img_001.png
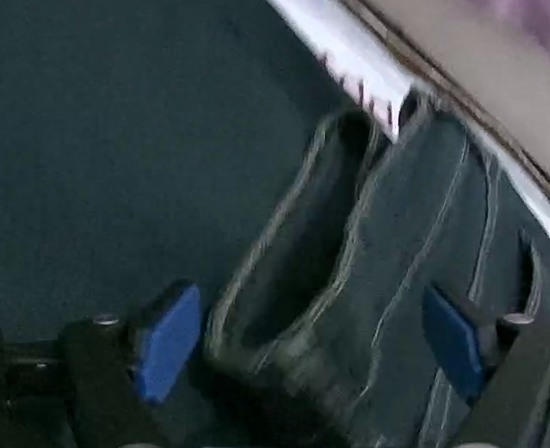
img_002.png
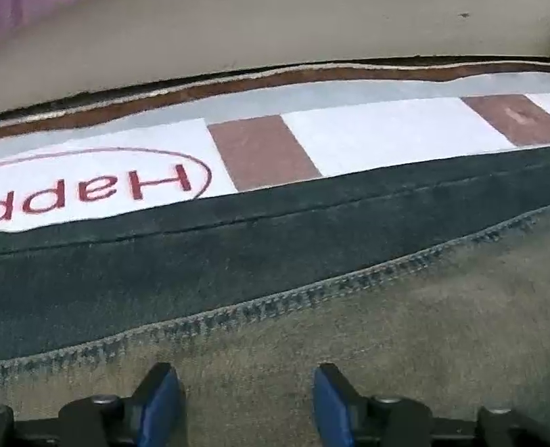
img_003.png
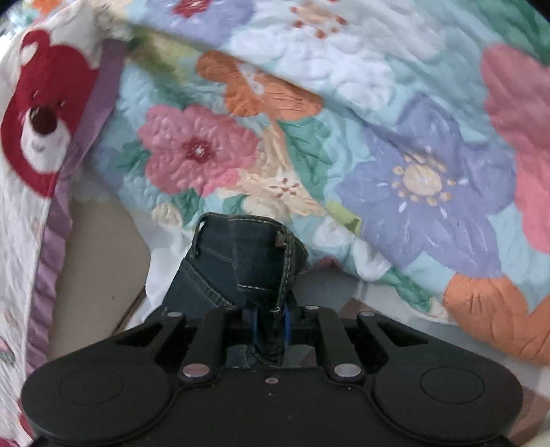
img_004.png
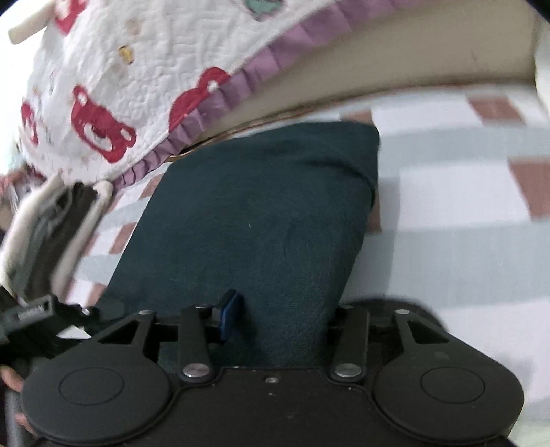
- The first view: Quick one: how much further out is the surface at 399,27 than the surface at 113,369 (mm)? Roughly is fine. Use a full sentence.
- Measured from the camera, the surface at 399,27 sits behind the surface at 113,369 by 341 mm.
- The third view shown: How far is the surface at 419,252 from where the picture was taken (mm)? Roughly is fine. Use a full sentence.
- Seen from the camera, the surface at 419,252 lies at a depth of 131 mm.
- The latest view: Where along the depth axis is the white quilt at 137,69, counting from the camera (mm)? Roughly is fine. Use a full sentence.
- Along the camera's viewing axis, the white quilt at 137,69 is 364 mm out.
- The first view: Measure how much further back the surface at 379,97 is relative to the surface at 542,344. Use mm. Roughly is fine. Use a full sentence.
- How much farther the surface at 379,97 is than the surface at 542,344 from the camera: 280 mm.
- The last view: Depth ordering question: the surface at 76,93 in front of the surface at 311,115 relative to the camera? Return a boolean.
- False
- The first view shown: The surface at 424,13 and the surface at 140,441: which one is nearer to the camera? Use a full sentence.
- The nearer to the camera, of the surface at 424,13 and the surface at 140,441, is the surface at 140,441.
